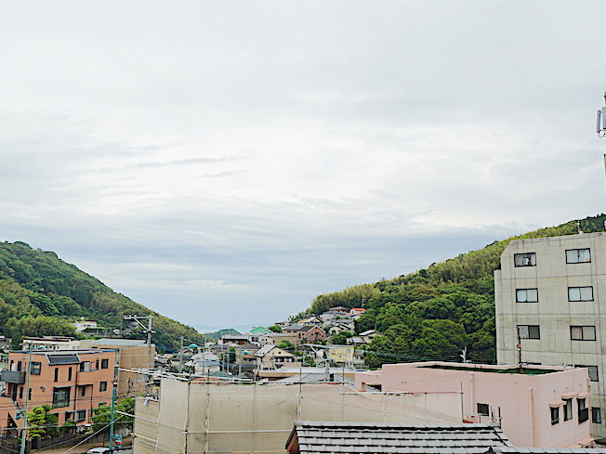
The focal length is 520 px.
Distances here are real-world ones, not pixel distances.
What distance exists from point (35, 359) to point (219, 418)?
92.6 ft

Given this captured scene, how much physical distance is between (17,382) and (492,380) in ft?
108

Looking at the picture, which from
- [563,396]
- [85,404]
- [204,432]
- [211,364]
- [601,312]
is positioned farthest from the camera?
[85,404]

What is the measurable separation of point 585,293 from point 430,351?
27.2 m

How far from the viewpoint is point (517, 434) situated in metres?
19.6

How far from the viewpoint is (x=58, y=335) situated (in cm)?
7681

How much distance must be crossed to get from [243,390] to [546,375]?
1244 centimetres

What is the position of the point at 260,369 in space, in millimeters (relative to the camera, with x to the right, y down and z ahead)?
(-3909, 13094, 46539)

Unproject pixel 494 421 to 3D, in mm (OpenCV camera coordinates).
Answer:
(7053, 7296, 19513)

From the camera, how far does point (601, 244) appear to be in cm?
2811

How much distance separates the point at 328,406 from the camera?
15.9 metres

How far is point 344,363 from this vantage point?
5385cm

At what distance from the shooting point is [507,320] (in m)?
30.8

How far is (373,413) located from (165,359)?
38966 mm

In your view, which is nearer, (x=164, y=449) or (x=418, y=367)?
(x=164, y=449)

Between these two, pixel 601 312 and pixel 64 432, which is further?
pixel 64 432

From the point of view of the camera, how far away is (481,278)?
73.8m

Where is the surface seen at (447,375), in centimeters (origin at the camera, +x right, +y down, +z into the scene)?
(588, 619, 2153)

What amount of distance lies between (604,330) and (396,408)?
653 inches

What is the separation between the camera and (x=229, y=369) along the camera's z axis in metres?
34.1

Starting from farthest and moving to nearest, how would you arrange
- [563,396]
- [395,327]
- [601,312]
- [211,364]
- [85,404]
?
[395,327] → [85,404] → [211,364] → [601,312] → [563,396]

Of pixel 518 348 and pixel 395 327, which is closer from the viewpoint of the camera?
pixel 518 348

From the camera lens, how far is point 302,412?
1569 centimetres
